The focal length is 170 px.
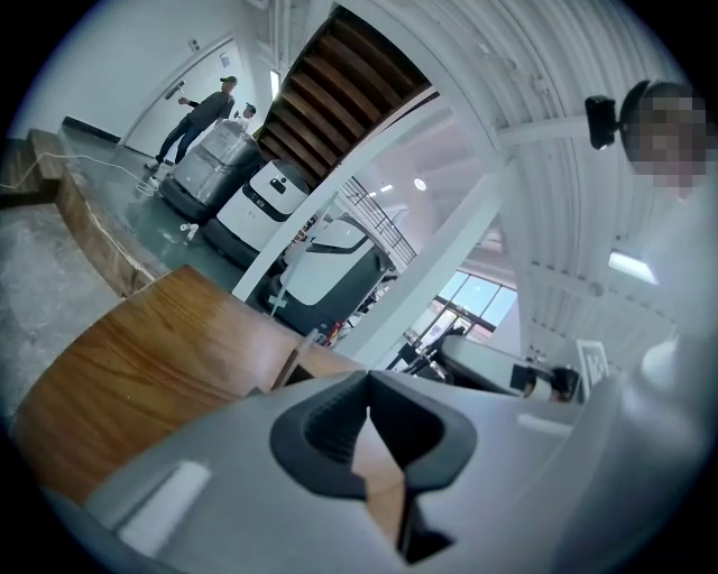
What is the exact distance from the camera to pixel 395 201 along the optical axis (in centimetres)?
660.9

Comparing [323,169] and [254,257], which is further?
[323,169]

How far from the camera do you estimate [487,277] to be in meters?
6.183

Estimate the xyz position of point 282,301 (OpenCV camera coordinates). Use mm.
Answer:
(-526, 94, 1058)

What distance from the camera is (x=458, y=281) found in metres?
7.366

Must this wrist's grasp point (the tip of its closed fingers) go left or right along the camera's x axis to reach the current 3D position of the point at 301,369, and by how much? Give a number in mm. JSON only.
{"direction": "left", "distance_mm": 100}

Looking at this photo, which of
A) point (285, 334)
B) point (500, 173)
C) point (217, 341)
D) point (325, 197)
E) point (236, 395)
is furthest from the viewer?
point (500, 173)

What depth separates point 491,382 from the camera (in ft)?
0.332

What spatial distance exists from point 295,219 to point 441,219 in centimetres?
657.3

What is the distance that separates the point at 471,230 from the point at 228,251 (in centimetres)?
209.2

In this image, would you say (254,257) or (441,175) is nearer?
(254,257)

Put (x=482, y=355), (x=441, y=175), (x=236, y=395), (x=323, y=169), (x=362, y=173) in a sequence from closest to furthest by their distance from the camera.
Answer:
1. (x=482, y=355)
2. (x=236, y=395)
3. (x=323, y=169)
4. (x=441, y=175)
5. (x=362, y=173)

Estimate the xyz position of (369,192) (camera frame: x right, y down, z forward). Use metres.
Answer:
(0.324, -3.912, 6.451)

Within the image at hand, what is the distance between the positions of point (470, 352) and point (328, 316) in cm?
131.3

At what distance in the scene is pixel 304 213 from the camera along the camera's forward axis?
36.63 inches

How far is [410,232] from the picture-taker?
7.272m

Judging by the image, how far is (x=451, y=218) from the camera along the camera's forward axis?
4.159 feet

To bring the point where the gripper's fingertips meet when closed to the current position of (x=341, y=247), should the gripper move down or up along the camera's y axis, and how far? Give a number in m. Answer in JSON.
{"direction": "up", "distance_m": 0.370}

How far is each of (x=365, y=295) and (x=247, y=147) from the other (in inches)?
75.46

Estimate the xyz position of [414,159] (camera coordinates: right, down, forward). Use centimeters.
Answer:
(186.4, -451.0, 503.0)

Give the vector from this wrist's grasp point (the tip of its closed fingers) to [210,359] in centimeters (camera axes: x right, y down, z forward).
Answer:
(-24.9, 6.3, 9.5)

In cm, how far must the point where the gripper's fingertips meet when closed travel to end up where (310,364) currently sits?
36.7

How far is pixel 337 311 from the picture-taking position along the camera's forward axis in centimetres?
139.5

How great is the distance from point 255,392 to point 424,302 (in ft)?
3.674

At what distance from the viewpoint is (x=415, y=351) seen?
1442mm

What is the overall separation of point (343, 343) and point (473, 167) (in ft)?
18.651

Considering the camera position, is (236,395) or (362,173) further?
(362,173)
